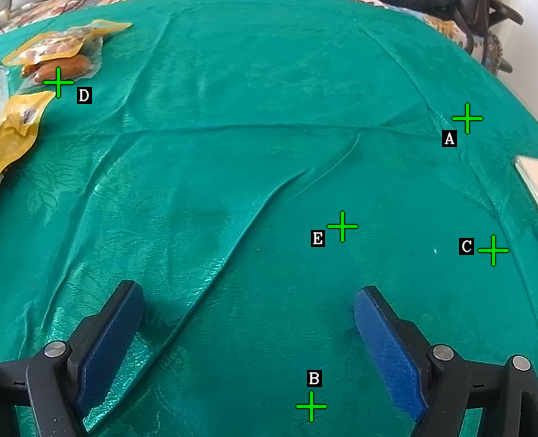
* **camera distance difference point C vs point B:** 4.8 cm.
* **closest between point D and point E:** Point E.
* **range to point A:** 22.8 cm.
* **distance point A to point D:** 37.5 cm.
